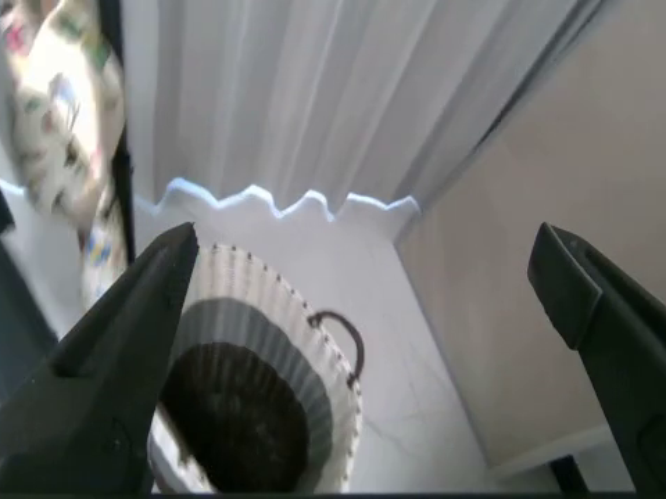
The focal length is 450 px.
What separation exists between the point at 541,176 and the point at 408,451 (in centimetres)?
79.6

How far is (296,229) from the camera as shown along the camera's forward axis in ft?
4.90

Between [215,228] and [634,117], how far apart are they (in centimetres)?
111.8

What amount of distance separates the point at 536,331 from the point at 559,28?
835 millimetres

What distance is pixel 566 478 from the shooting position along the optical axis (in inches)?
50.11

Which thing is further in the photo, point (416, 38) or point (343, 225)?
point (343, 225)

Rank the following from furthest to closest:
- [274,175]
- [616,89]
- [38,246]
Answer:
1. [274,175]
2. [38,246]
3. [616,89]

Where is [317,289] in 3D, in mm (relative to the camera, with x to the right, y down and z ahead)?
(-50, 122, 1389)

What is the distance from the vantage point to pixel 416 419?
4.115ft

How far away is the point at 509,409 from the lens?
3.856ft

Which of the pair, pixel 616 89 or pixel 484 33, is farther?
pixel 484 33

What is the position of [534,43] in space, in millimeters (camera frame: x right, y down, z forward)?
(567, -580, 1249)

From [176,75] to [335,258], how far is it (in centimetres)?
71.7

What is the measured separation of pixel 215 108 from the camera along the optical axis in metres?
1.20

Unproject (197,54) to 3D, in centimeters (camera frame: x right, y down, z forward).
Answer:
(-32.4, -46.6, 106.3)

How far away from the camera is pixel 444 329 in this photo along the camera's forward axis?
138.4cm

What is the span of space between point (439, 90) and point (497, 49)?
0.613 ft

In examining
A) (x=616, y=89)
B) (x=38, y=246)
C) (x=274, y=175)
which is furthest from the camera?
(x=274, y=175)

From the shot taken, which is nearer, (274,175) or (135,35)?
(135,35)

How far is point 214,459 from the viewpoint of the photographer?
0.99 m

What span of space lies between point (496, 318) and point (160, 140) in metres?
1.02

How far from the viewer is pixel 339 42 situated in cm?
109.2

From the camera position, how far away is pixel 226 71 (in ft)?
3.64
